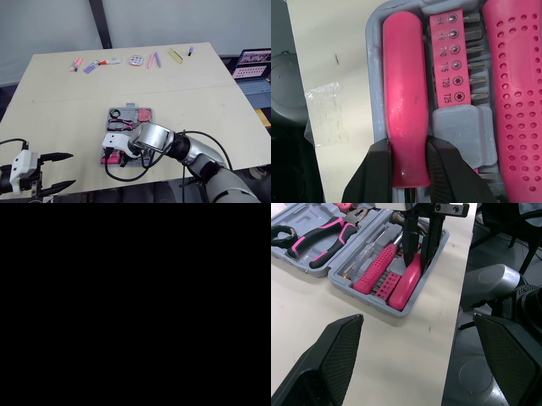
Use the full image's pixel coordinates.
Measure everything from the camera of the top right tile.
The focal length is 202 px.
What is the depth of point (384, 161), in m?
0.073
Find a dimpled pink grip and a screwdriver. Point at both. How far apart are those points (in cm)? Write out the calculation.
Dimpled pink grip: at (517, 102), depth ≈ 8.8 cm
Screwdriver: at (405, 92), depth ≈ 9.1 cm
Gap in the image plane ≈ 4.9 cm
Depth gap = 9.1 − 8.8 = 0.3 cm
Straight-line distance = √(gap in the image plane² + depth gap²) = √(4.9² + 0.3²) = 4.9 cm
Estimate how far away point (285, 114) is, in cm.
24.5
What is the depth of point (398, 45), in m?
0.093
